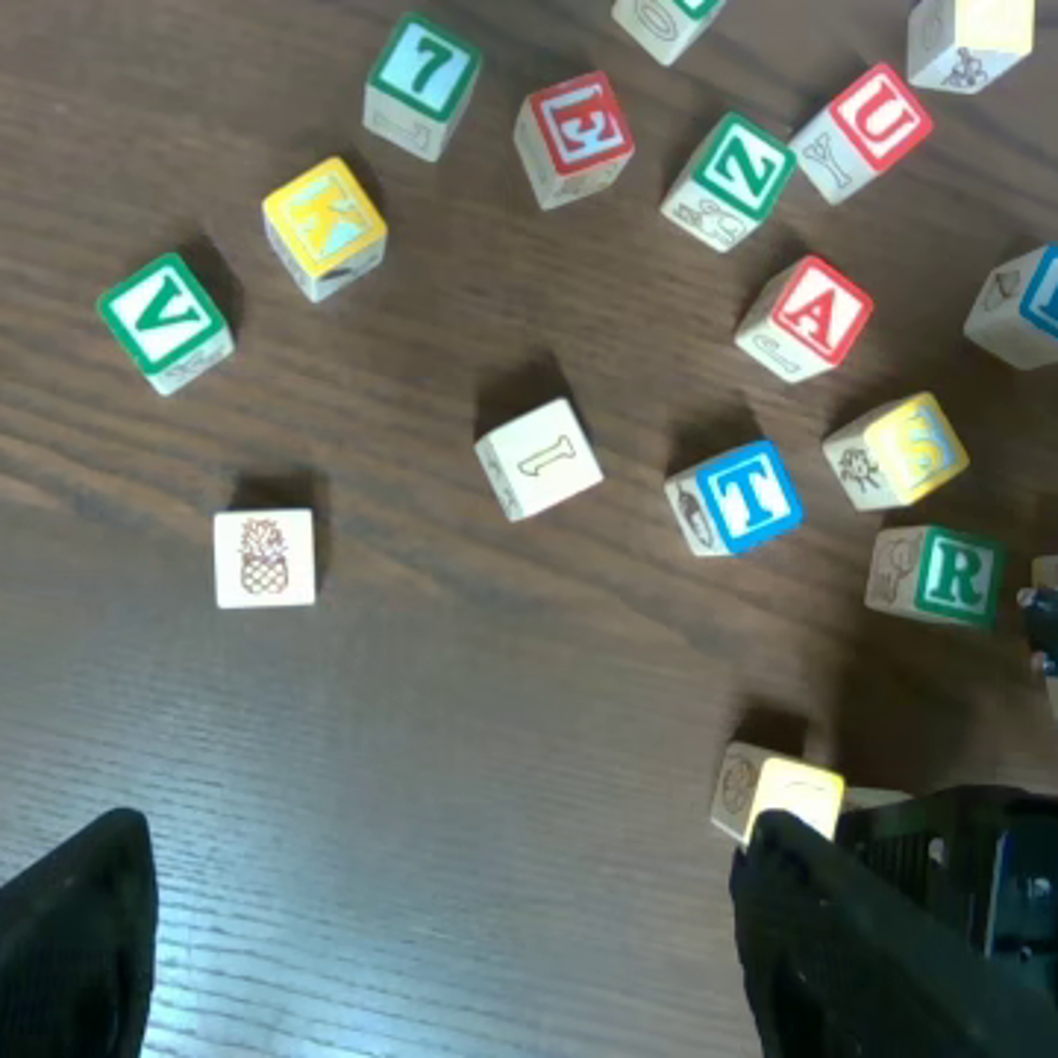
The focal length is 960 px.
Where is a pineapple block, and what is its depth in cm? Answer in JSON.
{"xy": [265, 539], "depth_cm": 29.8}
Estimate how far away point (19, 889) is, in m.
0.075
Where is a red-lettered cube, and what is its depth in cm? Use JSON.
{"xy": [806, 318], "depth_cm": 32.4}
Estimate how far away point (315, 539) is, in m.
0.331
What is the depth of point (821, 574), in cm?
35.2
